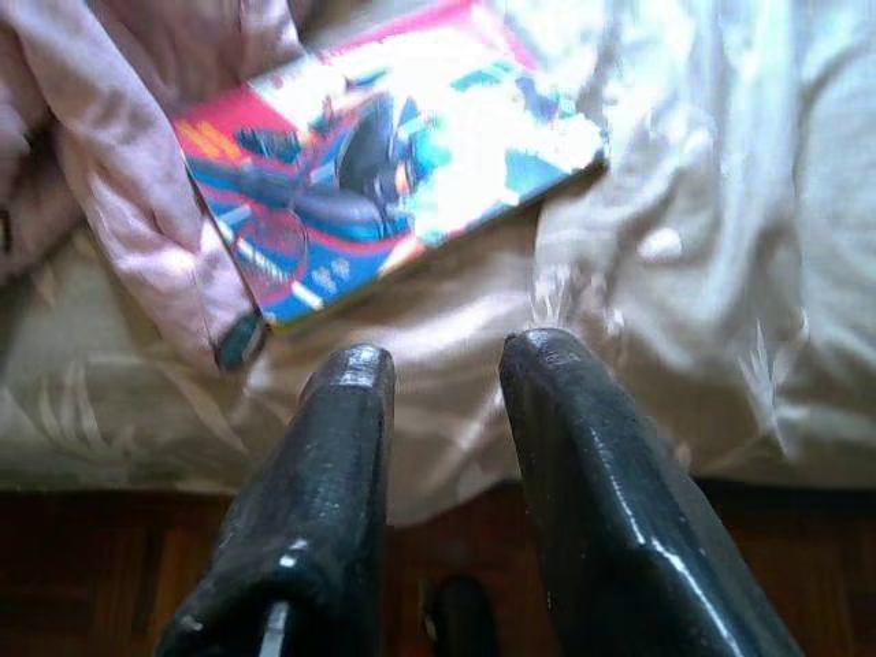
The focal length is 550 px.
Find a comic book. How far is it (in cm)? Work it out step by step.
Location: (357, 158)
Opposite edges: (220, 228), (537, 67)
Apparent size = sqrt((537 - 220)^2 + (228 - 67)^2) = 356 px
Physical size ≈ 20.2 cm
Distance = focal length * physical size / apparent size = 550 * 20.2 / 356 = 31.2 cm
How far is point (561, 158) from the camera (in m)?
0.300
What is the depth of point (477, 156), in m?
0.303
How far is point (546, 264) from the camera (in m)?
0.289
